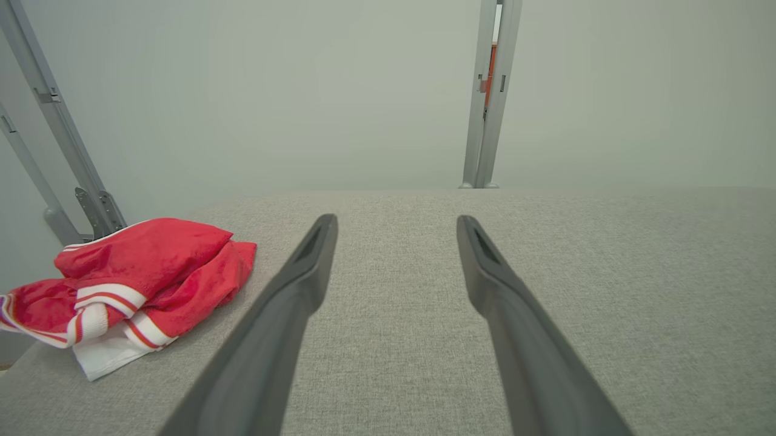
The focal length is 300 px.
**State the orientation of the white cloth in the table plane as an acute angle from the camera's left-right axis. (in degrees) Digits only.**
34

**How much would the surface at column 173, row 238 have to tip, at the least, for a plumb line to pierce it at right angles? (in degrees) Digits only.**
23

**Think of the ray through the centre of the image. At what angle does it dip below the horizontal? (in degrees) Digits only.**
32

